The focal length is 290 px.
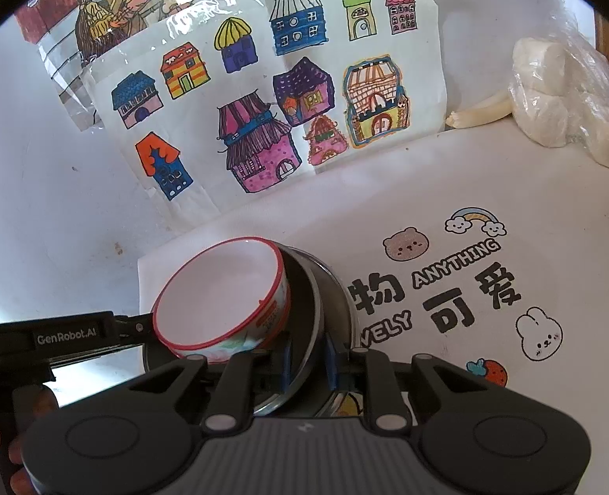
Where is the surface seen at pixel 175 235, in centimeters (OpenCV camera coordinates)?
(-15.8, -1.7, 33.1)

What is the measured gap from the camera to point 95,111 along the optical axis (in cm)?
20.6

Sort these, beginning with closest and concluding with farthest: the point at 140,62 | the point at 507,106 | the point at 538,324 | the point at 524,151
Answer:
the point at 538,324
the point at 140,62
the point at 524,151
the point at 507,106

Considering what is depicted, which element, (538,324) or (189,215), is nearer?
(538,324)

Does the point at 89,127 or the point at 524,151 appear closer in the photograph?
the point at 89,127

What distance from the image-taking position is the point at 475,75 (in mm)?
284

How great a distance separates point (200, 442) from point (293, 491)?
0.023 metres

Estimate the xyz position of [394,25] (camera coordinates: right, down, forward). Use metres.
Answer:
(0.094, -0.238, 0.231)

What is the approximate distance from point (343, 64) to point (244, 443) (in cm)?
31.2

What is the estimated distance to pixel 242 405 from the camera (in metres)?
0.060

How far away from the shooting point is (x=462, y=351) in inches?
6.47

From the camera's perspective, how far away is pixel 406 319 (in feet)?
0.634

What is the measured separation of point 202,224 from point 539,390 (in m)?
0.365

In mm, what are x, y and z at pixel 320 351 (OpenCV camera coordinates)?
(7, 46, 123)

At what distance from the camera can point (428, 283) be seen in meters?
0.206

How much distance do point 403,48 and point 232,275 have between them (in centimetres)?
29.5

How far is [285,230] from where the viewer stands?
28.7cm

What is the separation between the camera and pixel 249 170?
12.24 inches

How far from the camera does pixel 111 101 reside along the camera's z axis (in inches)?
8.14

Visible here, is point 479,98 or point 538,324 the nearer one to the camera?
point 538,324

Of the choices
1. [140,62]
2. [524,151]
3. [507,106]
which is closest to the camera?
[140,62]

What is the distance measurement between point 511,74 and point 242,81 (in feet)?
1.054

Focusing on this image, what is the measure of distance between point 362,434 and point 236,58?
0.287 metres
